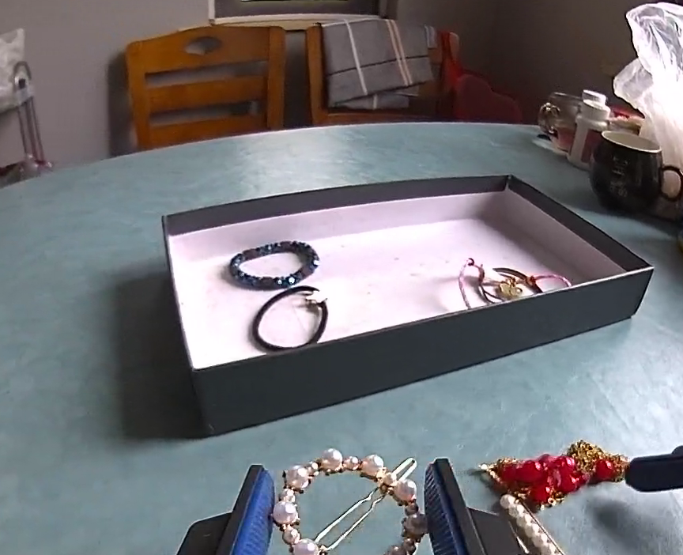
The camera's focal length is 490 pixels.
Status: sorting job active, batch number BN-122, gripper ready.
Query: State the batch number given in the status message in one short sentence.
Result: The batch number is BN-122.
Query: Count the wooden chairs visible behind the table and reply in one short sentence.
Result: There are two wooden chairs behind the table.
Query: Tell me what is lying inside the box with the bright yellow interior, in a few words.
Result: The interior is whitish; it holds bracelets and bands.
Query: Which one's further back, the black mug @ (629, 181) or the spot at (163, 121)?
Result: The spot at (163, 121) lies farther out.
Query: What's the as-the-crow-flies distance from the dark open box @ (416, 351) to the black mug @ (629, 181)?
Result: Somewhere around 38 centimeters.
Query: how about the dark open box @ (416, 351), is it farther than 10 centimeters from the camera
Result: Yes.
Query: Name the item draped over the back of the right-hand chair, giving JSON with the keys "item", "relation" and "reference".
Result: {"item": "grey striped cloth", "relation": "on", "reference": "right-hand chair"}
